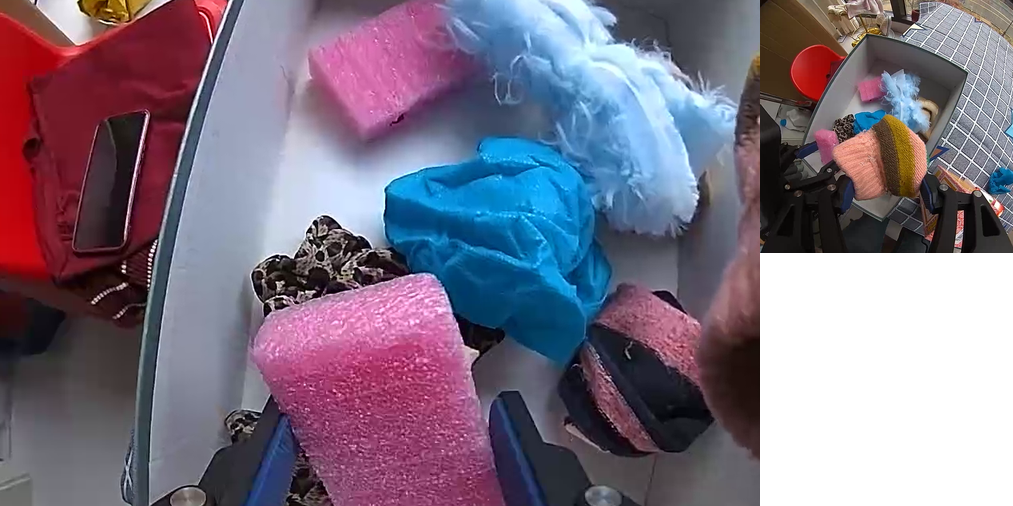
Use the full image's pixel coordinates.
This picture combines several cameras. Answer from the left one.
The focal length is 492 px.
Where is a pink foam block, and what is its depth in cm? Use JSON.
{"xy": [387, 409], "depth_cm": 10.2}
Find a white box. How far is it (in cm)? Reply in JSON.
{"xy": [239, 72], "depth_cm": 13.7}
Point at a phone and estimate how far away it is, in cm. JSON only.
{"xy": [112, 181], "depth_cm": 44.6}
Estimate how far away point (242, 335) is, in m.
0.19
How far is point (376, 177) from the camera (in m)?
0.21
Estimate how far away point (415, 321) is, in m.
0.10
